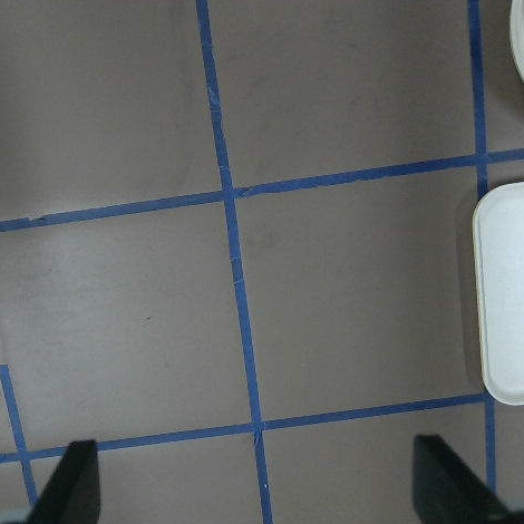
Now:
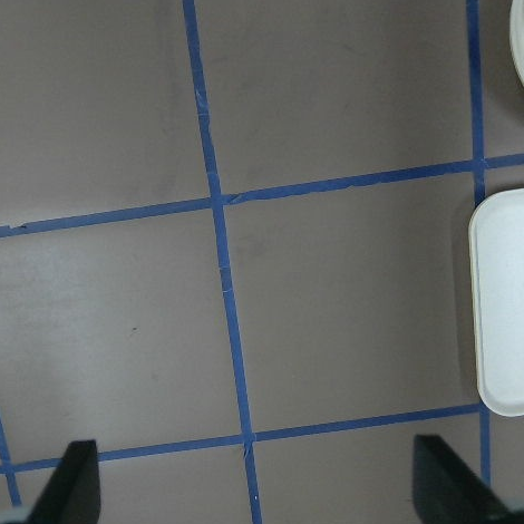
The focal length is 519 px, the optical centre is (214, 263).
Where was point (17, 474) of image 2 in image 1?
[32, 461]
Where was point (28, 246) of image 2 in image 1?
[46, 238]
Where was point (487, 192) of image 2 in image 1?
[490, 185]
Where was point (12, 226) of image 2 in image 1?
[31, 218]
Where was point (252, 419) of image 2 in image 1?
[262, 408]
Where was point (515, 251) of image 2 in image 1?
[518, 243]
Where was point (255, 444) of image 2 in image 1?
[265, 432]
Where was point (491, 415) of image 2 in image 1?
[496, 404]
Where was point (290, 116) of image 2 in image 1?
[299, 112]
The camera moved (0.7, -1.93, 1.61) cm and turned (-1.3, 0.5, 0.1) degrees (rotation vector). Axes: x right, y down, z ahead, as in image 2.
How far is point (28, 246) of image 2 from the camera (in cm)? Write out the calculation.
In image 1: (46, 238)
Lens distortion: small
With the camera's turn undone = (46, 238) rotated by (1.3, -0.5, -0.1) degrees = (41, 226)
Shift in y = 226 - 246 = -20 px
Pixels from centre = 226 - 263 = -37 px
Depth = (focal length × move down - pixels from centre × move ahead) / shift = (519 × (-1.93) - (-37) × 1.61) / (-20) = (-1001.67 - (-59.57)) / (-20) = -942.1 / (-20) = 47.1 cm
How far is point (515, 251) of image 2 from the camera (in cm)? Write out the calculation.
In image 1: (518, 243)
Lens distortion: small
With the camera's turn undone = (518, 243) rotated by (1.3, -0.5, -0.1) degrees = (512, 231)
Shift in y = 231 - 251 = -20 px
Pixels from centre = 231 - 263 = -32 px
Depth = (focal length × move down - pixels from centre × move ahead) / shift = (519 × (-1.93) - (-32) × 1.61) / (-20) = (-1001.67 - (-51.52)) / (-20) = -950.15 / (-20) = 47.5 cm
